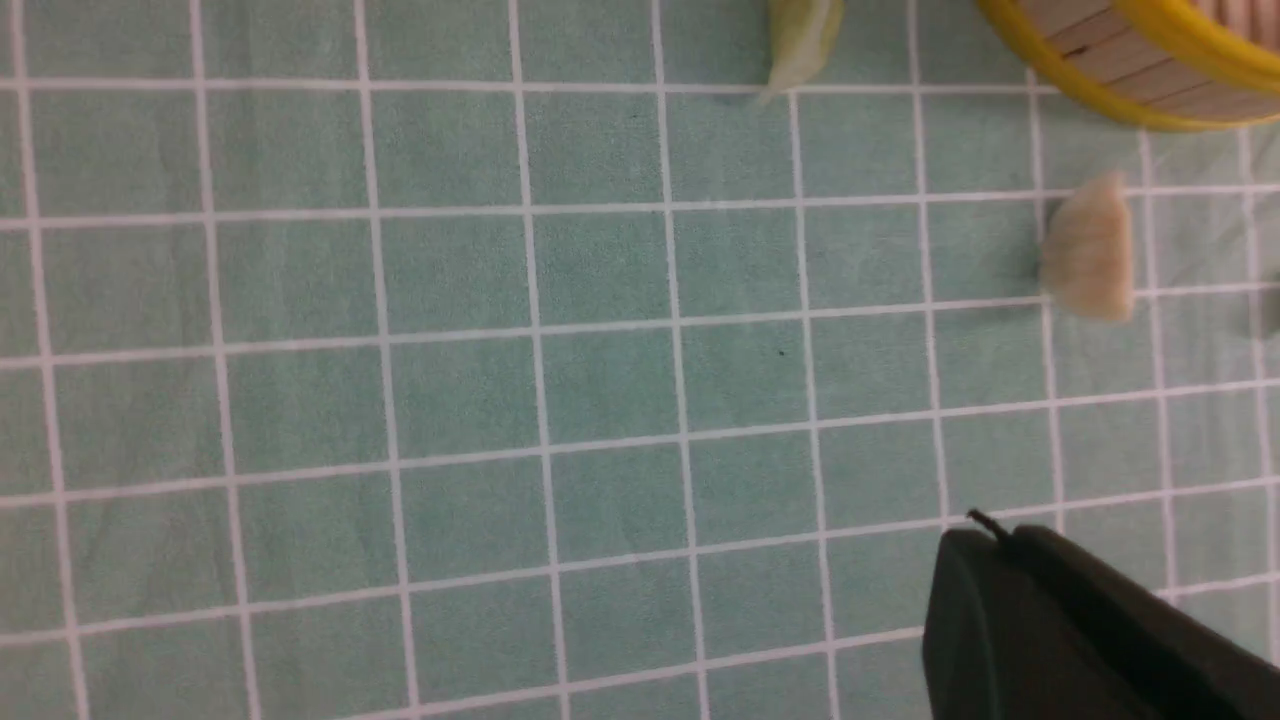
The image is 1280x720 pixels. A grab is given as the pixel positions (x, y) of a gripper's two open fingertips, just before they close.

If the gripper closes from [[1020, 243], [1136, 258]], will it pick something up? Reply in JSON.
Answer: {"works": true}

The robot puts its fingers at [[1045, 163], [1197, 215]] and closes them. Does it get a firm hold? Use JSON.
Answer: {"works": false, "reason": "slips"}

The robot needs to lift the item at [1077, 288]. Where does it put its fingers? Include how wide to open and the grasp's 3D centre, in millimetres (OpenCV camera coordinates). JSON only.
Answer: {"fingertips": [[1010, 231], [1147, 281]], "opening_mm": 62, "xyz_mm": [165, -44, 345]}

